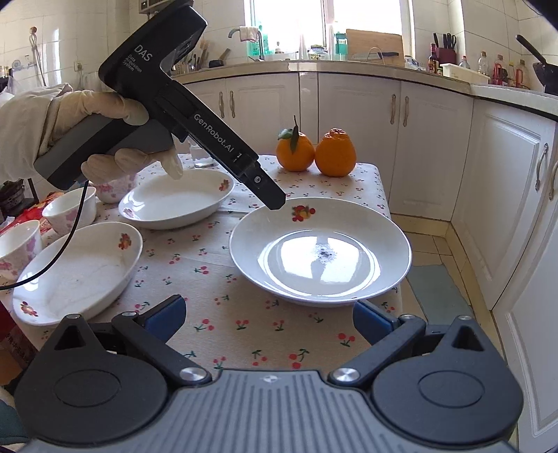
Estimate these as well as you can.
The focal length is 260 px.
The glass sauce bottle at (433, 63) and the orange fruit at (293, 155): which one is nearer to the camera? Of the glass sauce bottle at (433, 63) and the orange fruit at (293, 155), the shallower in depth is the orange fruit.
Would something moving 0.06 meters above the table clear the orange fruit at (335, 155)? No.
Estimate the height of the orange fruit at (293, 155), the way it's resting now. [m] The orange fruit at (293, 155) stands 0.081 meters high.
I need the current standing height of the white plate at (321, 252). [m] In this pose, the height of the white plate at (321, 252) is 0.031 meters.
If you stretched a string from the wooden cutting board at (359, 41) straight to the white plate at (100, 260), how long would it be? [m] The vector from the wooden cutting board at (359, 41) to the white plate at (100, 260) has a length of 1.632 meters.
